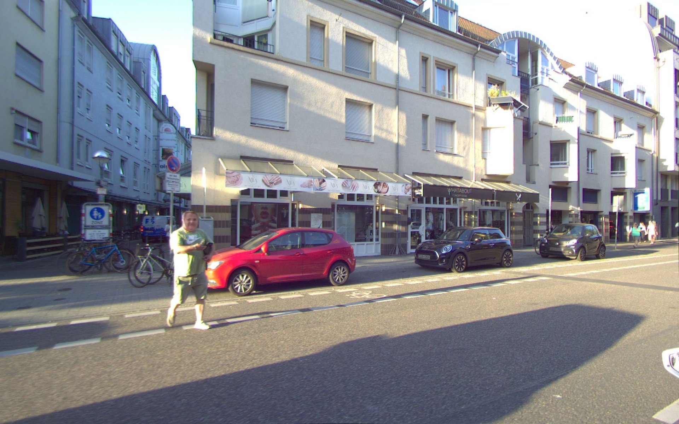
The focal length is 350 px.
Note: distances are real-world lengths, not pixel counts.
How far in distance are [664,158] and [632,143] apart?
14.7 feet

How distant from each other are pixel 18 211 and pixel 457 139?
70.9 ft

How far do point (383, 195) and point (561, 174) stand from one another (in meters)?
13.8

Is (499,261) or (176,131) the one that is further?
(176,131)

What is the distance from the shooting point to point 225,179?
10869 millimetres

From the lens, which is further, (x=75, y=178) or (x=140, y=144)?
(x=140, y=144)

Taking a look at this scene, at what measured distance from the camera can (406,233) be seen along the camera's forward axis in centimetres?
1658

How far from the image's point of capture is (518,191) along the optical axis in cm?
1849

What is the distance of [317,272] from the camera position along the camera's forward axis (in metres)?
8.62

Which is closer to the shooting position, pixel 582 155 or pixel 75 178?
pixel 75 178

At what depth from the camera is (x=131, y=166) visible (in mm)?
30422

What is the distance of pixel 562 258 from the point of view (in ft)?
46.7

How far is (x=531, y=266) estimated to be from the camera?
11.9 meters

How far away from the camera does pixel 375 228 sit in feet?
56.5

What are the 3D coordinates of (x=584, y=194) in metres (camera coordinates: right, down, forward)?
(17.33, -1.37, 24.92)

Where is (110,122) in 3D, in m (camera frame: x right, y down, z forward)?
(-17.33, -6.60, 26.02)

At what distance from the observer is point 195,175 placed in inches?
459

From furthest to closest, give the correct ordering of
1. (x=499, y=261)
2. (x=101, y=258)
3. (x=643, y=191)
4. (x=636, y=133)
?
(x=636, y=133) > (x=643, y=191) > (x=499, y=261) > (x=101, y=258)

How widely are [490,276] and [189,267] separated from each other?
7881mm

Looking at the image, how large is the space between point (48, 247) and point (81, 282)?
42.1 feet

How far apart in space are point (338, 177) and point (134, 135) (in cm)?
2706

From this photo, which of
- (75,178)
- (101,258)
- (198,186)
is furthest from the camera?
(75,178)

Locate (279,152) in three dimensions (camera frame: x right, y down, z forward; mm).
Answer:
(-2344, -2261, 13133)
